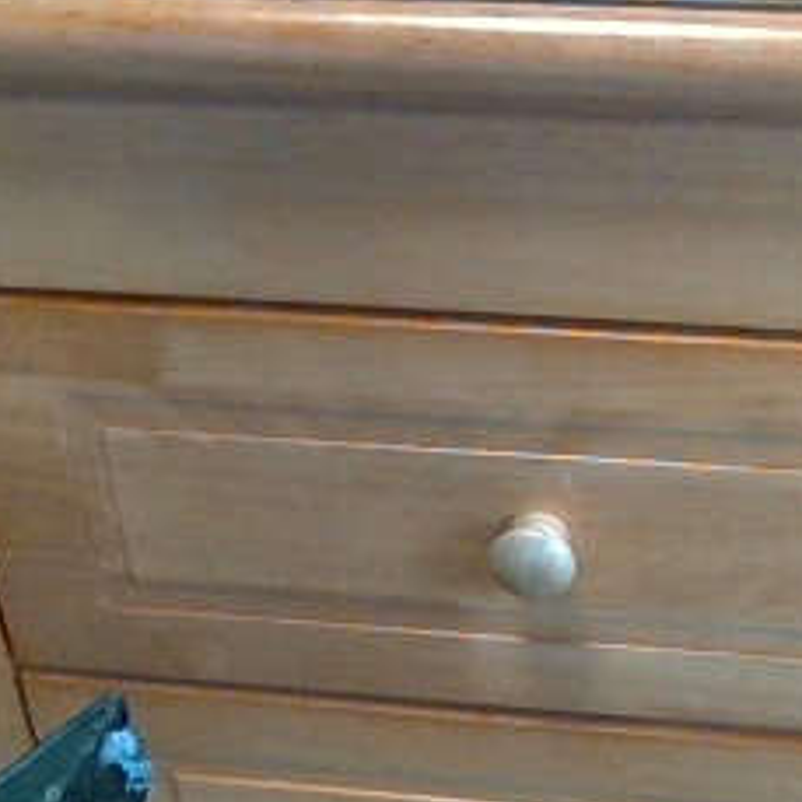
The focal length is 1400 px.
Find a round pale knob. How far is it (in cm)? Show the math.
Location: (530, 558)
Edge pixels: (519, 516), (546, 599)
Apparent span = sqrt((546 - 519)^2 + (599 - 516)^2) = 87 px
True span ≈ 2.7 cm
Distance = focal length * true span / apparent span = 1400 * 2.7 / 87 = 43.4 cm
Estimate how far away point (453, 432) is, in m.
0.410
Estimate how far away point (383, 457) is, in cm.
41.7
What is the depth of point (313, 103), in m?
0.355
